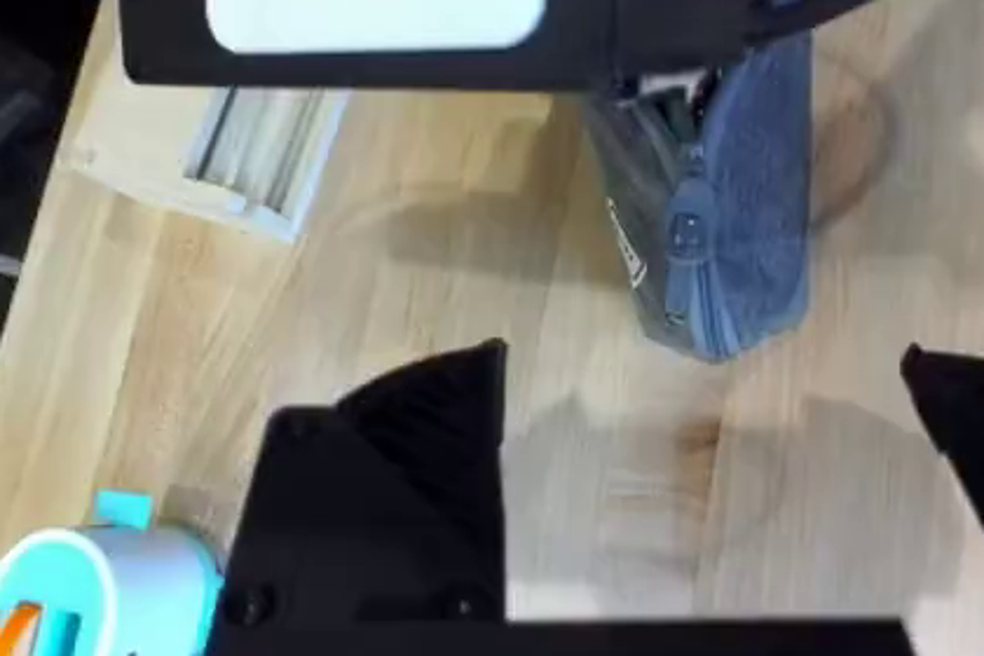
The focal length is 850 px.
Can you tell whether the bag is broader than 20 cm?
no
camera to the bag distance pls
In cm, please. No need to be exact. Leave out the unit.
32
